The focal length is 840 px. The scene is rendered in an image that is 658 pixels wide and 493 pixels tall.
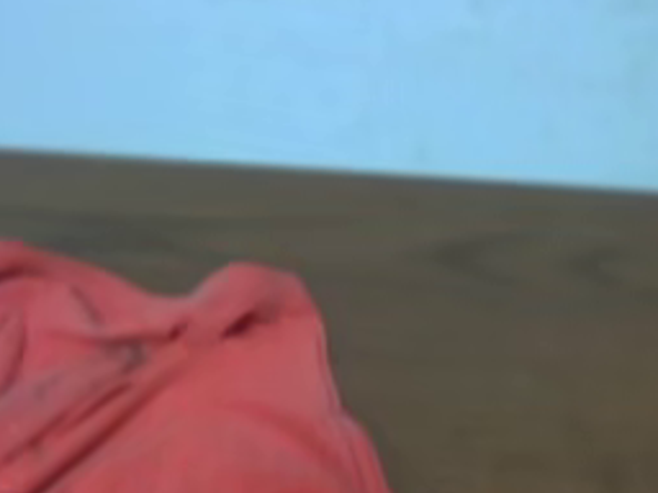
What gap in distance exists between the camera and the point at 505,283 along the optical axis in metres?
0.507

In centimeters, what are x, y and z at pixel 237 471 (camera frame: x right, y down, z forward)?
(-4.0, 10.2, 39.1)

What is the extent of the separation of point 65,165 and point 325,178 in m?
0.186

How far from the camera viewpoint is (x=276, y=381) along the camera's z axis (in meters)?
0.436

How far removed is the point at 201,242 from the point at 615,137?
292mm

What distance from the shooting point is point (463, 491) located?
1.230 ft

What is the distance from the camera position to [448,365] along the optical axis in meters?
0.447

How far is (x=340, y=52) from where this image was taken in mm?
589

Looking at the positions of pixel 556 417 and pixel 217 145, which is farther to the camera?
pixel 217 145

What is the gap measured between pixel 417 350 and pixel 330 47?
0.235m

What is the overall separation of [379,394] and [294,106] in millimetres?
258

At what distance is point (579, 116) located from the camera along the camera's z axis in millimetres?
574

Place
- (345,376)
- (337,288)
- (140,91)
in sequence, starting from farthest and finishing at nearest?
(140,91)
(337,288)
(345,376)

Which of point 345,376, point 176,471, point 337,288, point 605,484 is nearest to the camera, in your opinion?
point 605,484

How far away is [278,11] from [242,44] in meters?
0.036

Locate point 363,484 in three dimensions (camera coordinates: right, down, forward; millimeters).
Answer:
(16, 106, 373)

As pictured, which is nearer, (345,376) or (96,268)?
(345,376)

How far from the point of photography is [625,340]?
0.455m

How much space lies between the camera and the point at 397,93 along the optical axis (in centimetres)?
59.6

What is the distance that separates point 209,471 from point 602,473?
0.181 metres

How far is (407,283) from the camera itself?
0.514 metres

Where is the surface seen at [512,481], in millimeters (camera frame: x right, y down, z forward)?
(84, 109, 376)

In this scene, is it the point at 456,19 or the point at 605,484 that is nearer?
the point at 605,484
